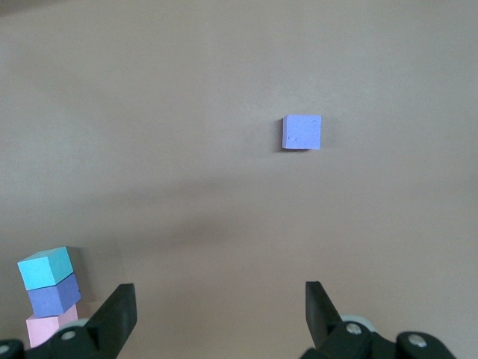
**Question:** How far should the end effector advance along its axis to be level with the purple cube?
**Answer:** 0.361 m.

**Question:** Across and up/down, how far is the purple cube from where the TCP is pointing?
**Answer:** Right 0.123 m, up 0.102 m.

